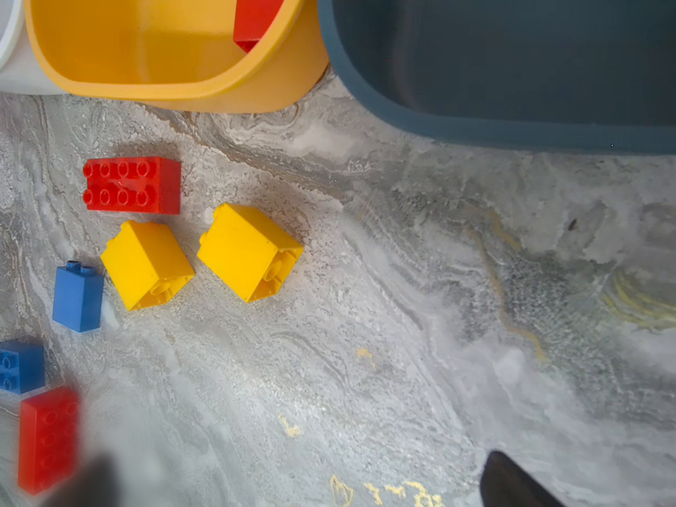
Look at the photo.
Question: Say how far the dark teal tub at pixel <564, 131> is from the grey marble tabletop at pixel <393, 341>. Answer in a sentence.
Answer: The Euclidean distance from the dark teal tub at pixel <564, 131> to the grey marble tabletop at pixel <393, 341> measures 0.114 m.

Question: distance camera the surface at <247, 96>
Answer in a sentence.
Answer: The depth at the surface at <247, 96> is 0.162 m.

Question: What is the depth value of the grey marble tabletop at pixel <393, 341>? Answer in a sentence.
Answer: From where the picture was taken, the grey marble tabletop at pixel <393, 341> is about 0.189 m away.

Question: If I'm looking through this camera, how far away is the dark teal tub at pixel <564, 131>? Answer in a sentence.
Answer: In this image, the depth of the dark teal tub at pixel <564, 131> is roughly 0.107 m.

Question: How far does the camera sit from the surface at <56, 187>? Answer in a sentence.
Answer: Seen from the camera, the surface at <56, 187> lies at a depth of 0.267 m.

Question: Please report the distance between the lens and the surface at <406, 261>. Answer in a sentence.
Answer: Along the camera's viewing axis, the surface at <406, 261> is 0.186 m out.

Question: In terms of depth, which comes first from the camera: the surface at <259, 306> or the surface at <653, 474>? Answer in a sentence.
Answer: Between the surface at <653, 474> and the surface at <259, 306>, the nearer to the camera turns out to be the surface at <653, 474>.

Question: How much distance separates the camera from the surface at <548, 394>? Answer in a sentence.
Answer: Seen from the camera, the surface at <548, 394> lies at a depth of 0.169 m.

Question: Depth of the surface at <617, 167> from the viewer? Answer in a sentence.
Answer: The distance from the camera to the surface at <617, 167> is 0.160 m.

